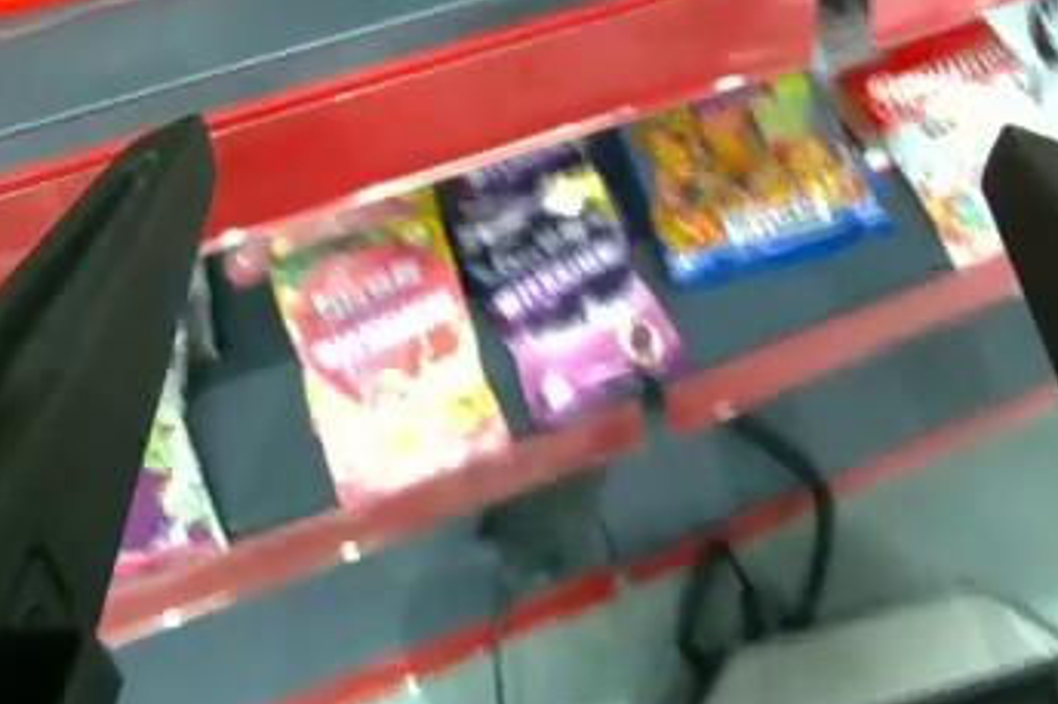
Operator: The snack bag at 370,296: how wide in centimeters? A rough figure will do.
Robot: About 11 cm.
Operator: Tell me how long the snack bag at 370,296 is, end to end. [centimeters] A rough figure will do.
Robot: close to 16 cm
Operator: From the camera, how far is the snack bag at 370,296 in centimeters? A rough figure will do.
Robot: Roughly 64 cm from the viewpoint.
